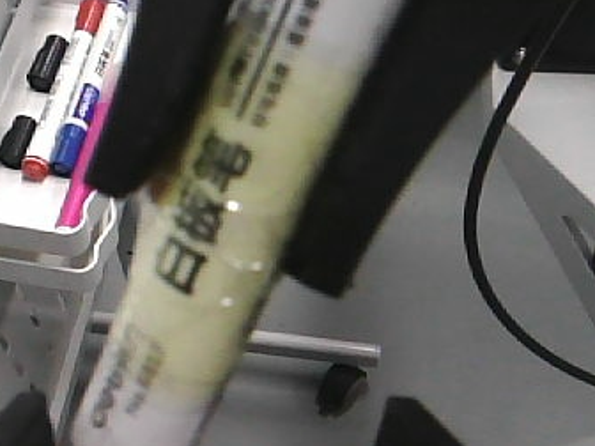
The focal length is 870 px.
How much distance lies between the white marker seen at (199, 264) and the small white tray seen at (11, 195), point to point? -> 431 millimeters.
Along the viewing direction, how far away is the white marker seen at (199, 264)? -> 96 millimeters.
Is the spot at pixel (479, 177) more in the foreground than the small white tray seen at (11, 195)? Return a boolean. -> True
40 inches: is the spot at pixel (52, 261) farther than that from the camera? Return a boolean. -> False
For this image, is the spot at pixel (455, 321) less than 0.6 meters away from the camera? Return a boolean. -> False
